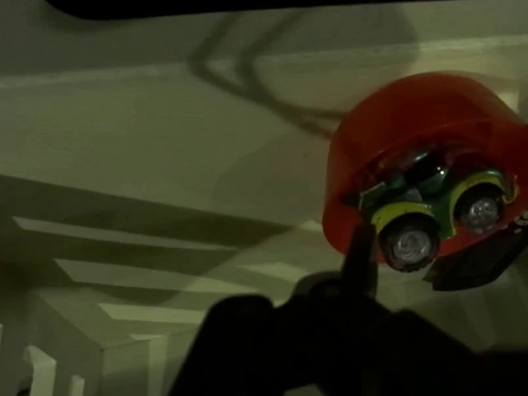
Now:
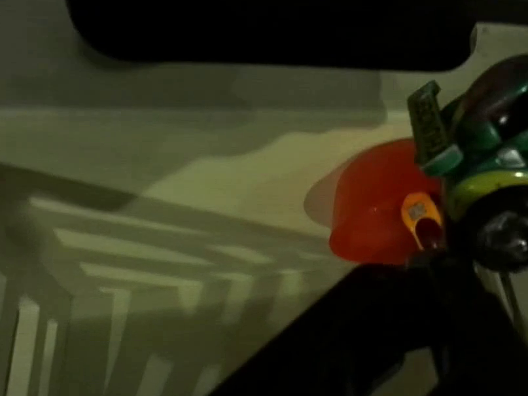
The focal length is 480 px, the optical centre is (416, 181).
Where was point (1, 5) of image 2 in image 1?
out of view
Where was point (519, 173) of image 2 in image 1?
moved
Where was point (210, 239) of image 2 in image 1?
[244, 258]
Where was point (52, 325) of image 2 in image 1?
[78, 383]
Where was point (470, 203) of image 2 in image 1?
moved
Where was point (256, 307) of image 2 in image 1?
hidden
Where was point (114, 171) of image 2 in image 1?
[108, 169]
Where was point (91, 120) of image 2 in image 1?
[59, 92]
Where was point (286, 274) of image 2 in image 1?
hidden
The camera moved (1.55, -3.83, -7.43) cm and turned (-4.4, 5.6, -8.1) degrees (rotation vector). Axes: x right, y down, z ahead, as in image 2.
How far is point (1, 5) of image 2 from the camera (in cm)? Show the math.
Match in image 1: out of view, so can't triangulate
Depth ≈ 25.5 cm
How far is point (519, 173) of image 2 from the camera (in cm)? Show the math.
Match in image 1: it moved, so can't triangulate
Depth ≈ 14.1 cm
